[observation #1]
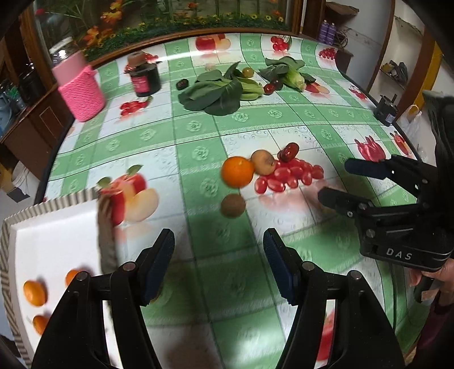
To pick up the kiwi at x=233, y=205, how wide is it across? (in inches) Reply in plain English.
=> The kiwi at x=233, y=205: about 0.9 inches.
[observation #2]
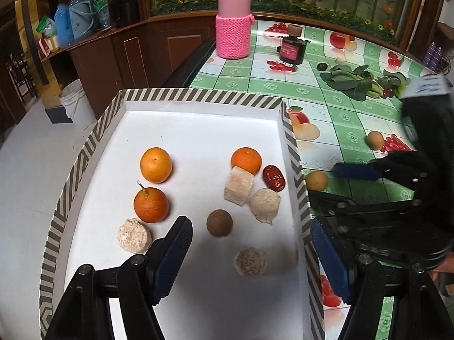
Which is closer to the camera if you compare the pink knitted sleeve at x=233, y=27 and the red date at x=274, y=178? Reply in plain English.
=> It looks like the red date is nearer.
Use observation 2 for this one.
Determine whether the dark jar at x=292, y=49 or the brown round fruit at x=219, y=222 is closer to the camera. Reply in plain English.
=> Closer: the brown round fruit
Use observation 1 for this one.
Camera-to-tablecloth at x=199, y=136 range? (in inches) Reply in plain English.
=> Looks like 8.7 inches.
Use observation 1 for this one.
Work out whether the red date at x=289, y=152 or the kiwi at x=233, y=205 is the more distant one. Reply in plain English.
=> The red date is more distant.
